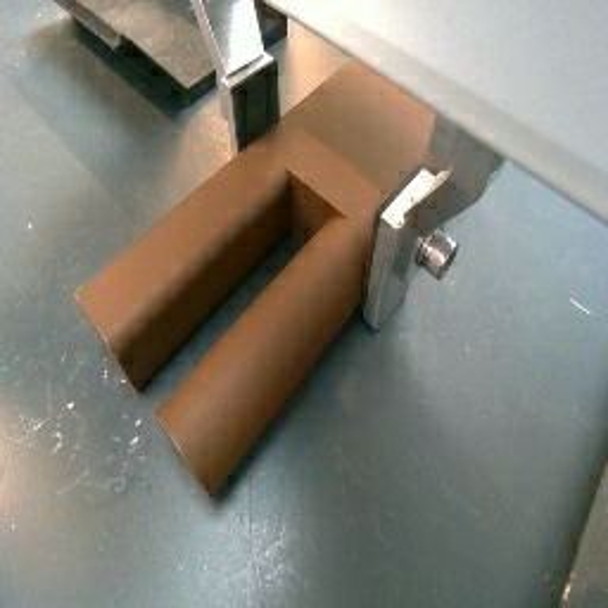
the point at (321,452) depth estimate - 4.5 in
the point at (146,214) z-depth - 6.3 in
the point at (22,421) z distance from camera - 4.7 in
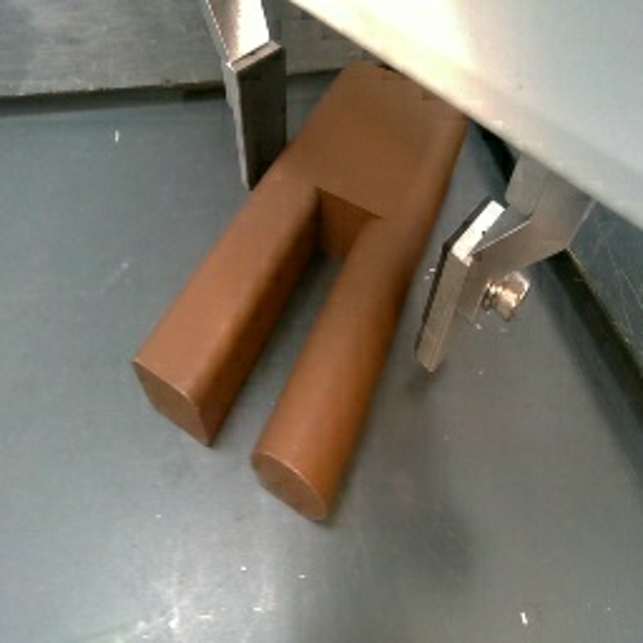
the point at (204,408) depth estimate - 4.4 in
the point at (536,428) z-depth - 5.1 in
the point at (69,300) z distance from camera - 5.8 in
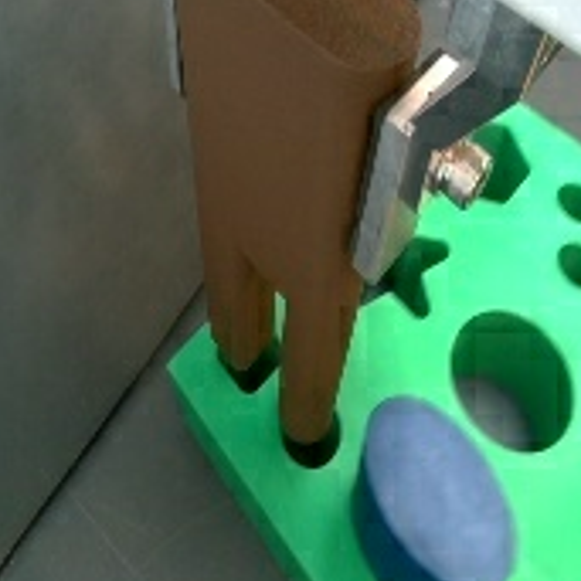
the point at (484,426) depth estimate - 11.1 in
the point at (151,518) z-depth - 10.5 in
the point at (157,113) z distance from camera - 11.8 in
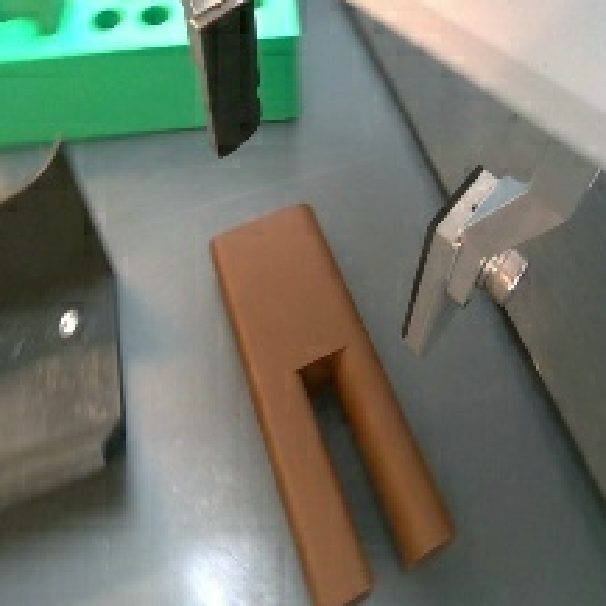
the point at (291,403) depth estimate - 7.7 in
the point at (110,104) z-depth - 11.5 in
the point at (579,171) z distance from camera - 3.2 in
